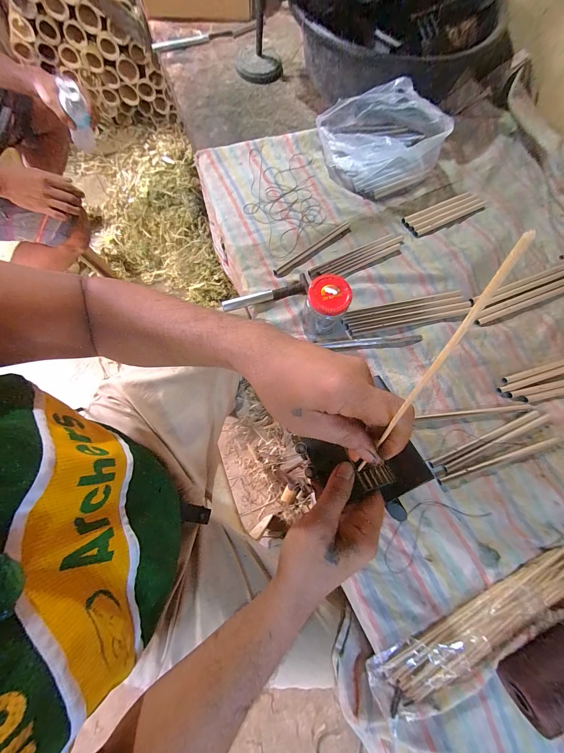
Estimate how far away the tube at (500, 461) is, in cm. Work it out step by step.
Edges: (438, 481), (562, 439)
Real span ≈ 20.4 cm
Span in pixels = √((562 - 438)² + (481 - 439)²) = 131 px
Focal length ≈ 280 px
Distance from the camera = focal length · real span / span in pixels = 280 · 20.4 / 131 = 43.6 cm
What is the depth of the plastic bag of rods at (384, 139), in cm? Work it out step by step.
Edges: (325, 166), (452, 117)
Real span ≈ 26.9 cm
Span in pixels = √((452 - 325)² + (166 - 117)²) = 136 px
Distance from the camera = focal length · real span / span in pixels = 280 · 26.9 / 136 = 55.4 cm
